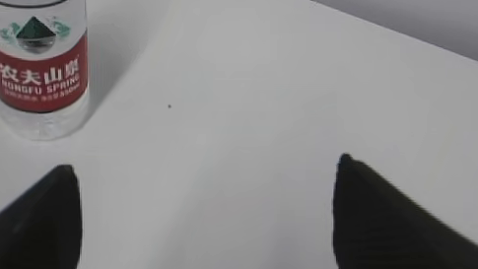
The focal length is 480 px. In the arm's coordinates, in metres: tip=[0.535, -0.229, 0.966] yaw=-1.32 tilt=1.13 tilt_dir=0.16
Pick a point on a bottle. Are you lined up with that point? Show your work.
Bottle: at (34, 22)
Spot straight below the gripper: below the image
Offset right in the image ≈ -0.075 m
Offset up in the image ≈ 0.141 m
Image right, in the arm's axes = (cos(yaw), sin(yaw)) = (cos(-1.32), sin(-1.32)) = (0.248, -0.969)
Image up, in the arm's axes = (-sin(yaw), cos(yaw)) = (0.969, 0.248)
Move = offset right · image right + offset up · image up = -0.075 · (0.248, -0.969) + 0.141 · (0.969, 0.248) = (0.118, 0.108) m
New position = tip + move = (0.535, -0.229) + (0.118, 0.108) = (0.653, -0.121) m
Length of the move = √(0.118² + 0.108²) = 0.160 m
Lined up (within 0.02 m)? 0.160 ≥ 0.02, so no
